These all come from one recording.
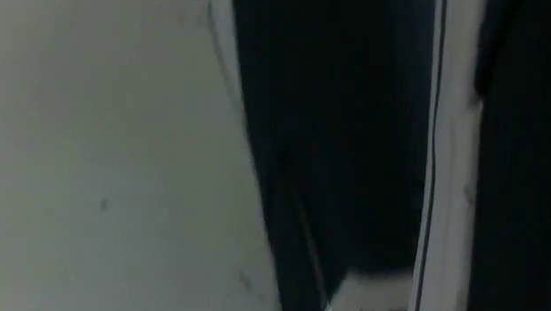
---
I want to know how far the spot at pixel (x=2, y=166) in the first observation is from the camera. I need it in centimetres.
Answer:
24.1
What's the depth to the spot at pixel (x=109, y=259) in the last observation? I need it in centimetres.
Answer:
25.0
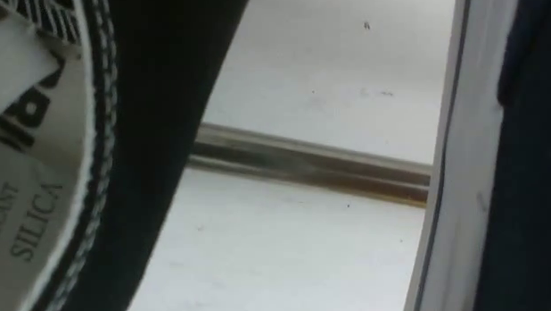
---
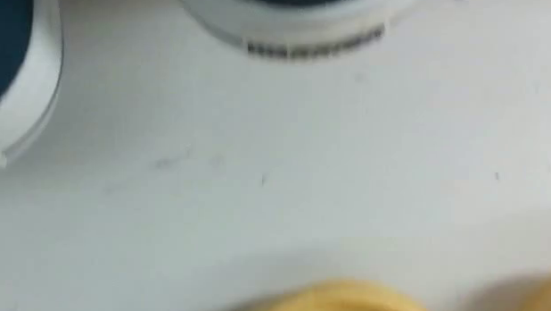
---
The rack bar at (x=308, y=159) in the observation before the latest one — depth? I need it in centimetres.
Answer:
26.5
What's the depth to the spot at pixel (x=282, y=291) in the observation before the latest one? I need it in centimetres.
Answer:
25.1
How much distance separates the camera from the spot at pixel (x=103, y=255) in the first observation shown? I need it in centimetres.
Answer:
25.0
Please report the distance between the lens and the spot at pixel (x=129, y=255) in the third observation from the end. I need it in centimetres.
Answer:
25.2
